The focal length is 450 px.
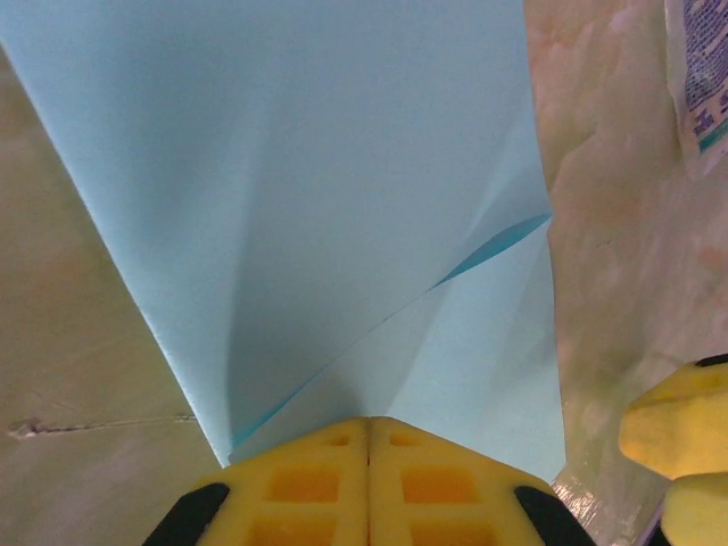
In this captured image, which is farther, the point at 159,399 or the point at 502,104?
the point at 502,104

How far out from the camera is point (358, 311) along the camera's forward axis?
0.088 meters

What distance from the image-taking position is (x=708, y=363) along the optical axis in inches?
5.69

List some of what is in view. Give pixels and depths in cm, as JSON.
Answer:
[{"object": "printed card", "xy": [703, 80], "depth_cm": 15.5}]

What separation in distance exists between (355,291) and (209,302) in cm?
2.8

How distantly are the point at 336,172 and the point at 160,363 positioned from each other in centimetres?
4.2

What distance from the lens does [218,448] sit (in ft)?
0.245

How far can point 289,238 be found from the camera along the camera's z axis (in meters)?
0.076

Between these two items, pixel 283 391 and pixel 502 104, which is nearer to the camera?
pixel 283 391

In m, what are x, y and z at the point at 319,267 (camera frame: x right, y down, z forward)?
(-0.008, -0.001, 0.080)

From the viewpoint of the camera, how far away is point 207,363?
7.1 centimetres

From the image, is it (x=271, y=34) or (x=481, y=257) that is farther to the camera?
(x=481, y=257)

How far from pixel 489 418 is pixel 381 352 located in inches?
1.94

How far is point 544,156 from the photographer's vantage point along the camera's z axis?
0.116 meters

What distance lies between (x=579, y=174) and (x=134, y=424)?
12.6cm

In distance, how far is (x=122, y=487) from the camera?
66 millimetres

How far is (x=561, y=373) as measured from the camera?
14.5 centimetres

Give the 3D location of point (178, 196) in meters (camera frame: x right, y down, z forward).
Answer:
(-0.026, -0.011, 0.063)
